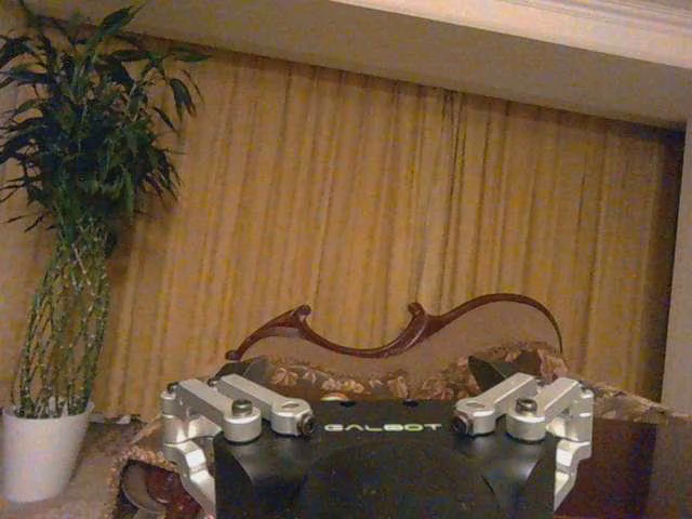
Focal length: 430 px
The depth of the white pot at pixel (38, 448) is 1697 mm.
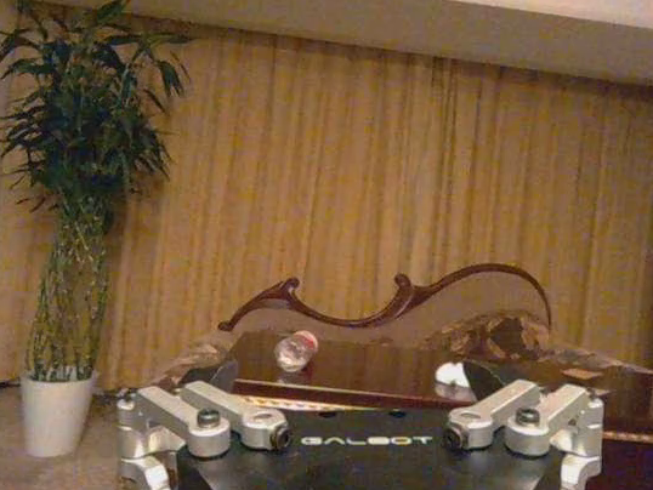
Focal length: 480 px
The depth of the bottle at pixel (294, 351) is 911 mm.
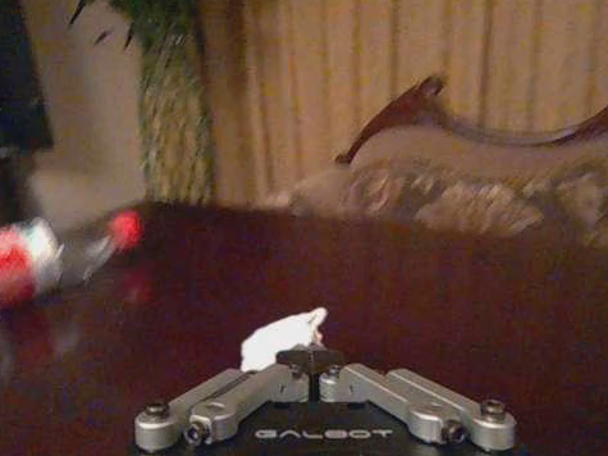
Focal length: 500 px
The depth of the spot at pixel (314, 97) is 2402 mm.
